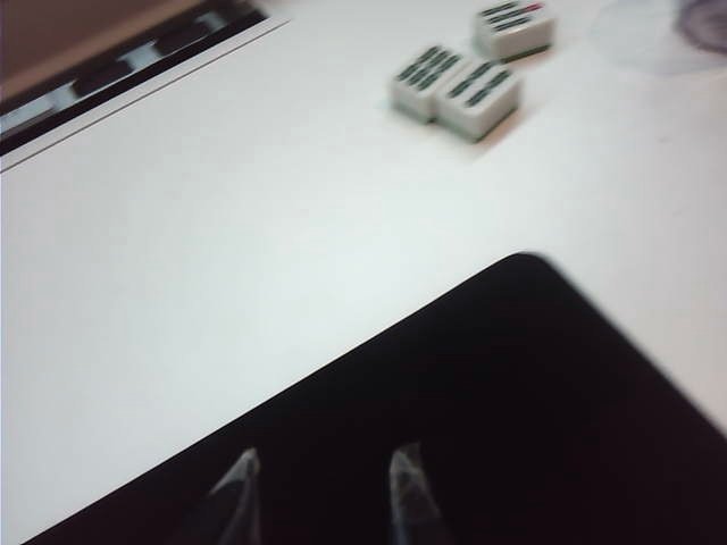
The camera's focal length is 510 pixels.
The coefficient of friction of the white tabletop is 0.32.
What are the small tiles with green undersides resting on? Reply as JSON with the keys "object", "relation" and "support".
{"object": "small tiles", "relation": "on", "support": "white surface"}

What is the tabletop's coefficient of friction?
It is 0.32.

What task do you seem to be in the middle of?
It looks like I'm handling or arranging mahjong tiles on a table, though I'm not holding any that I can see.

Would you say point column 26, row 266 sits under 71 cm away from the camera?
Yes

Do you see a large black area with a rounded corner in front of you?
Yes, there is a large black area with a rounded corner.

Of point column 259, row 49 and the bare white table at column 227, row 284, which sits deeper in the scene? Tell me briefly.
Point column 259, row 49 lies farther out.

